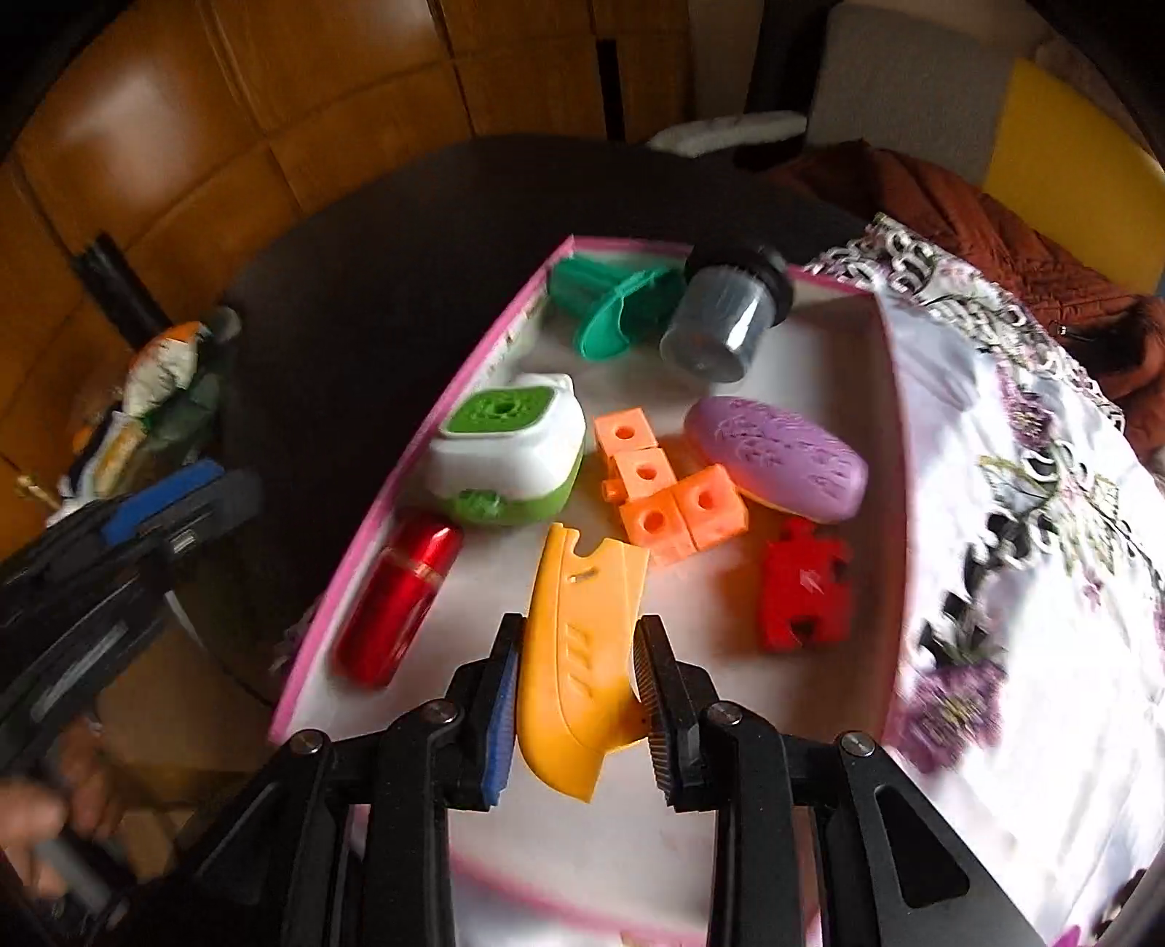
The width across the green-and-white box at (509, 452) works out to 5.2cm.
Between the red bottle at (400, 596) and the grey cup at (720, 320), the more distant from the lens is the grey cup.
